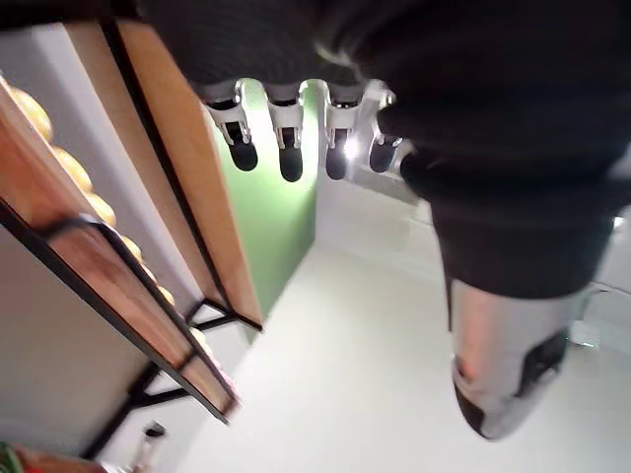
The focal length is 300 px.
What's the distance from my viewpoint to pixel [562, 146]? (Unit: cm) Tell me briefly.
The depth of pixel [562, 146] is 7.2 cm.

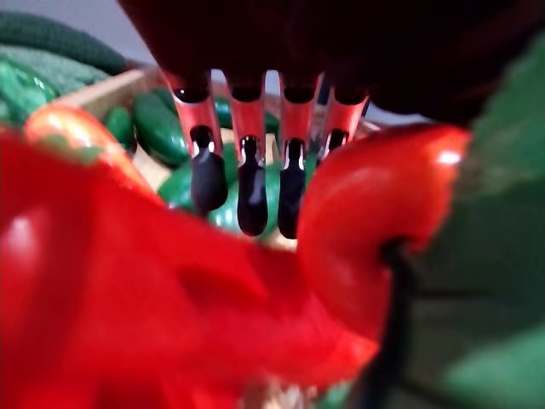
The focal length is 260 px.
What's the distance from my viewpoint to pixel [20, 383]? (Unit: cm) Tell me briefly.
The depth of pixel [20, 383] is 6.3 cm.

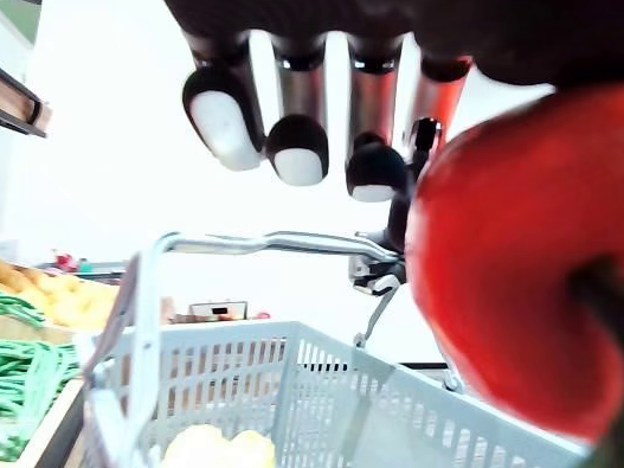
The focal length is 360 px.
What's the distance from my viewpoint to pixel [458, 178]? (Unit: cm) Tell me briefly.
The depth of pixel [458, 178] is 7.7 cm.

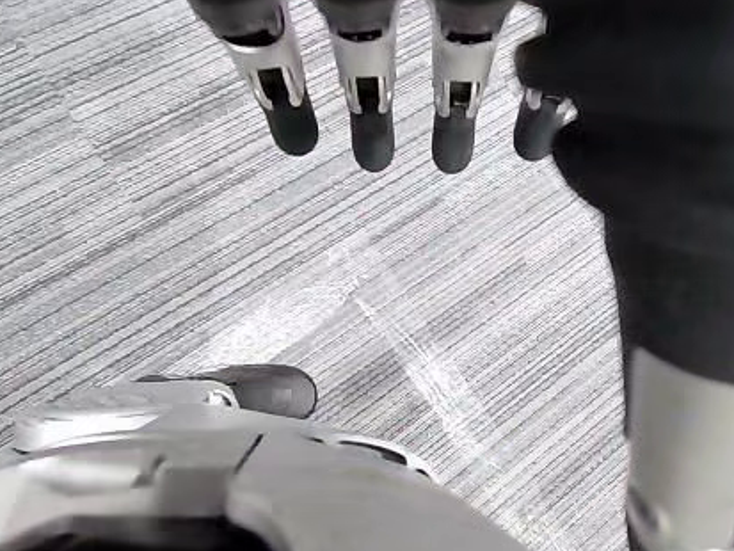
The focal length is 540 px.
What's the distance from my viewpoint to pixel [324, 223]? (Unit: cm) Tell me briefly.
The depth of pixel [324, 223] is 59.5 cm.

